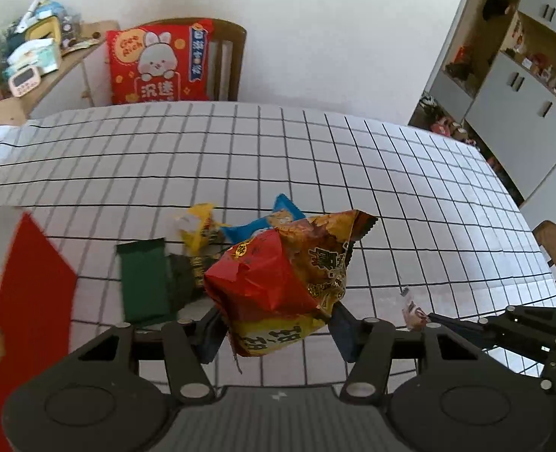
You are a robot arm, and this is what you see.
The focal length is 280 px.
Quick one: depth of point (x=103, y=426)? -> Approximately 4.0 cm.
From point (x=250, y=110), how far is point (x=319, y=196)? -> Straight line: 20.2 cm.
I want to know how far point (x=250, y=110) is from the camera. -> 43.3 cm, roughly.
